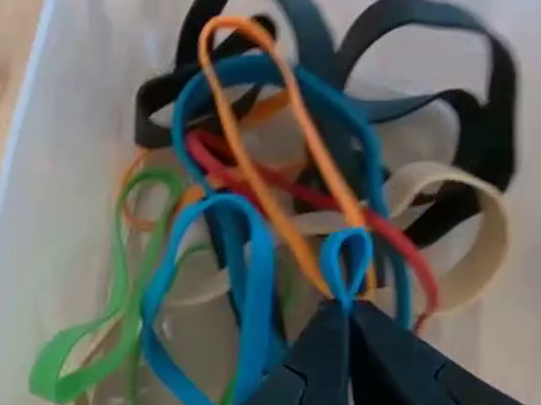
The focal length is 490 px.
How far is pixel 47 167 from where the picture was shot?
0.156 metres

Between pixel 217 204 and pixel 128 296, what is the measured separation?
49mm

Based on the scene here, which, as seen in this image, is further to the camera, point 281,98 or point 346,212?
point 281,98

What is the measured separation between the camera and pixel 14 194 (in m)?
0.153

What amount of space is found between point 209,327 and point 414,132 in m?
0.102

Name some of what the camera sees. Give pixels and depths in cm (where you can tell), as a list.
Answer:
- bin wall [8,257]: 14.9 cm
- blue rubber band [374,182]

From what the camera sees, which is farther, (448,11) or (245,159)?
(448,11)

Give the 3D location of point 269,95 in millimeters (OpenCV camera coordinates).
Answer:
(0, -34, 157)

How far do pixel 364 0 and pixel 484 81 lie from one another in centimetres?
5.7

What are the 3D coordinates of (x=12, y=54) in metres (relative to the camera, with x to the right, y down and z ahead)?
(-0.081, -0.046, 0.160)

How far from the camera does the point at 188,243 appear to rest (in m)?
0.154

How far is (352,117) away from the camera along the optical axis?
0.427 ft

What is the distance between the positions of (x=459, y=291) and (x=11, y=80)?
0.157m

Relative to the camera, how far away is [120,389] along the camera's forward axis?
0.483 feet

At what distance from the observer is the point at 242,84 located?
14.1 centimetres

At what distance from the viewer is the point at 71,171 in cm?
15.7

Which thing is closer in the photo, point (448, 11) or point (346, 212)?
point (346, 212)

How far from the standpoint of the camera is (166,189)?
0.523 ft
